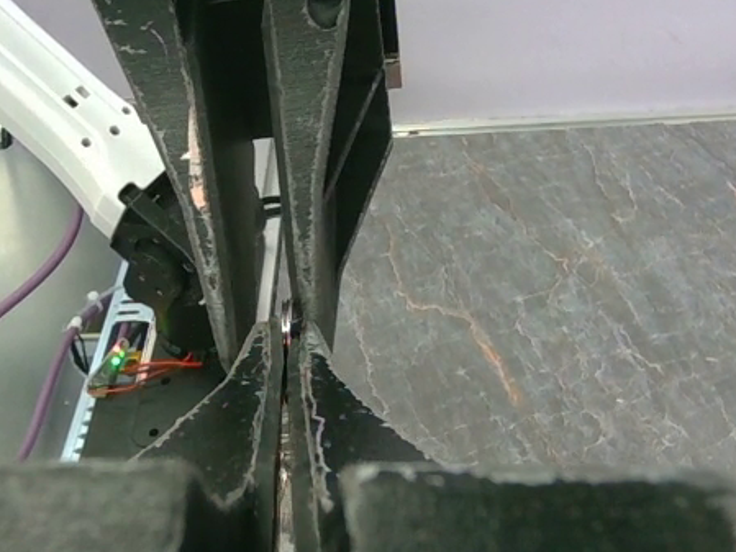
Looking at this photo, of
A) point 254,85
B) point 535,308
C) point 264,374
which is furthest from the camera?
point 535,308

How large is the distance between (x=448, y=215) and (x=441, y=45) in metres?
0.200

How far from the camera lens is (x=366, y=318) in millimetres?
523

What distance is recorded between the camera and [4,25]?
387mm

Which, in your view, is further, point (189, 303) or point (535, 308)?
point (535, 308)

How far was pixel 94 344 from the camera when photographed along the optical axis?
0.510 metres

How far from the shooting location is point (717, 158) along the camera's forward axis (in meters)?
0.627

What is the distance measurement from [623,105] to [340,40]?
0.670m

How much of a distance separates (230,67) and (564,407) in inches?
14.28

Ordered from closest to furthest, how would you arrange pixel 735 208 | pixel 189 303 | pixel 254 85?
pixel 254 85 → pixel 189 303 → pixel 735 208

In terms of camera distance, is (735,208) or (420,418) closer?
(420,418)

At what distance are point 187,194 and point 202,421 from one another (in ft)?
0.241

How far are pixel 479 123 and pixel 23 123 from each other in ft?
1.378

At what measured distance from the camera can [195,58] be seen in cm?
14.6

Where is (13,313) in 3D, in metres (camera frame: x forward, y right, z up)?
(0.533, -0.279, -0.030)

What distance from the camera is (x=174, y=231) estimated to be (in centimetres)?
38.8

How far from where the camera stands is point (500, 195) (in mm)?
607

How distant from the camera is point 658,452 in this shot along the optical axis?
1.466 feet

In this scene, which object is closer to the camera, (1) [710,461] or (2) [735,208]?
(1) [710,461]

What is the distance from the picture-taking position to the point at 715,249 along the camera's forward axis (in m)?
0.556

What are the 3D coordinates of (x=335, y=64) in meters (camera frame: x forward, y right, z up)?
(0.146, -0.007, 0.044)

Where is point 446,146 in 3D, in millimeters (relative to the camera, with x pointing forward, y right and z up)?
(653, 70, 118)

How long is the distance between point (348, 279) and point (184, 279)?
0.167 meters
